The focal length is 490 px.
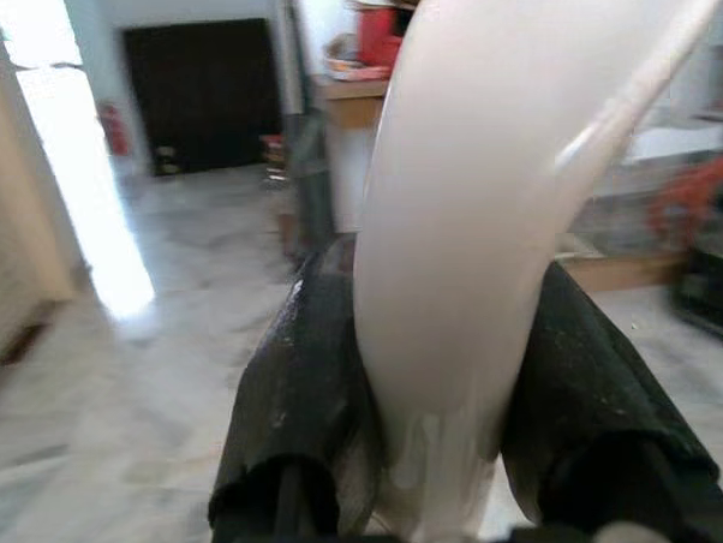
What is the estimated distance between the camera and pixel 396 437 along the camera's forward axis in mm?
66

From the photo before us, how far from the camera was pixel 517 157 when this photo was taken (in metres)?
0.07

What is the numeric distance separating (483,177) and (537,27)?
2.3cm

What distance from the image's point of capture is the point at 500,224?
7.7cm

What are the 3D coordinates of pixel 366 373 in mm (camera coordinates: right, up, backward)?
(1, -13, -63)

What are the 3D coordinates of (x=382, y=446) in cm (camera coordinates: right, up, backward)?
(0.3, -2.4, -6.6)

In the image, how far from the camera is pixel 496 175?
0.08 meters

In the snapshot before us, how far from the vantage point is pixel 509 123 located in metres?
0.07

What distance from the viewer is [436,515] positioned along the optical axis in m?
0.07

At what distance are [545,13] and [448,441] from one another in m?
0.06

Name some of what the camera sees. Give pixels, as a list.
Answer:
- white dustpan handle (483, 224)

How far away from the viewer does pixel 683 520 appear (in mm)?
72

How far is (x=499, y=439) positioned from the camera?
0.07m
